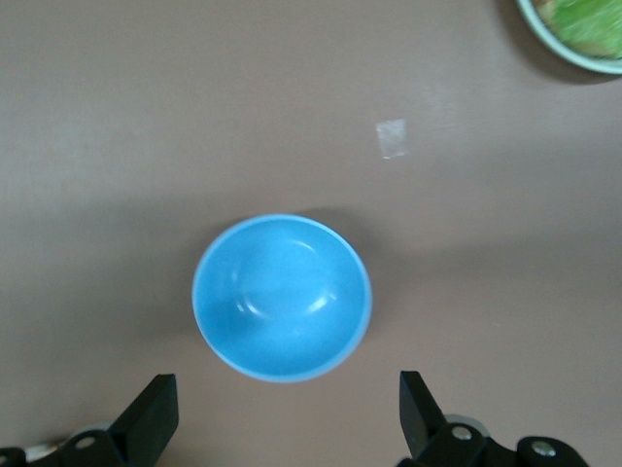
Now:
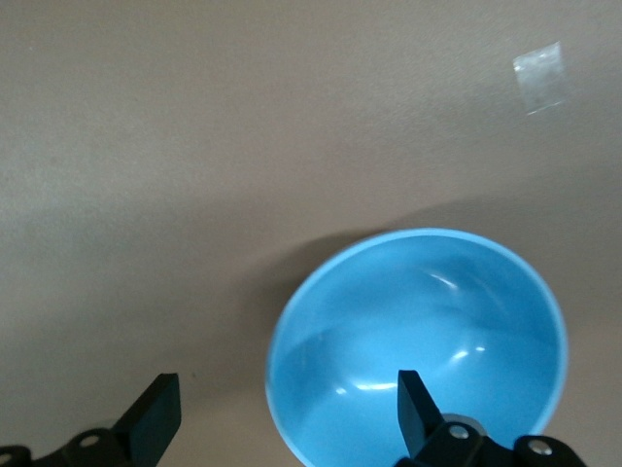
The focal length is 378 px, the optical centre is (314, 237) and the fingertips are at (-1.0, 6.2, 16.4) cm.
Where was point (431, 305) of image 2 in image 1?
[306, 267]
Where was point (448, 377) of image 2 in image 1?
[314, 312]
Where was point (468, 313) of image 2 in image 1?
[327, 275]
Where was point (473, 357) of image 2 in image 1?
[330, 302]
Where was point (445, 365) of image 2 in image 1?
[312, 305]
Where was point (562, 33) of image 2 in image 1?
[406, 113]
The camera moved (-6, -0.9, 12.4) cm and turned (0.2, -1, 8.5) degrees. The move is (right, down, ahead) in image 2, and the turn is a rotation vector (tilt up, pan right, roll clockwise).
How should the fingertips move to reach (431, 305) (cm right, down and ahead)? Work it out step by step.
Same point in image 1: (306, 267)
Lens distortion: small
Corrected for the turn = (306, 267) rotated by (-0.2, 1, -8.5) degrees = (317, 269)
Parallax in x = 317 − 431 = -114 px
Pixels from centre = 317 − 314 = 3 px
Depth = (focal length × move right − pixels from centre × move ahead) / parallax = (378 × (-6) − 3 × 12.4) / (-114) = (-2268 − 37.2) / (-114) = -2305.2 / (-114) = 20.2 cm
Right of the camera = (x − centre x) × depth / focal length = (431 − 314) × 20.2 / 378 = 6.3 cm
Down from the camera = (y − centre y) × depth / focal length = (305 − 237) × 20.2 / 378 = 3.6 cm
Offset = (right, down, depth) − fingertips = (6.3, 3.6, 20.2) − (-1.0, 6.2, 16.4) = (7.3, -2.6, 3.8) cm
Between the fingers? no
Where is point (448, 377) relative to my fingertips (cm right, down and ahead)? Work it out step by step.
Same point in image 1: (314, 312)
Lens distortion: small
Corrected for the turn = (314, 312) rotated by (-0.2, 1, -8.5) degrees = (332, 312)
Parallax in x = 332 − 448 = -116 px
Pixels from centre = 332 − 314 = 18 px
Depth = (focal length × move right − pixels from centre × move ahead) / parallax = (378 × (-6) − 18 × 12.4) / (-116) = (-2268 − 223.2) / (-116) = -2491.2 / (-116) = 21.5 cm
Right of the camera = (x − centre x) × depth / focal length = (448 − 314) × 21.5 / 378 = 7.6 cm
Down from the camera = (y − centre y) × depth / focal length = (377 − 237) × 21.5 / 378 = 8.0 cm
Offset = (right, down, depth) − fingertips = (7.6, 8.0, 21.5) − (-1.0, 6.2, 16.4) = (8.6, 1.8, 5.1) cm
Between the fingers? no
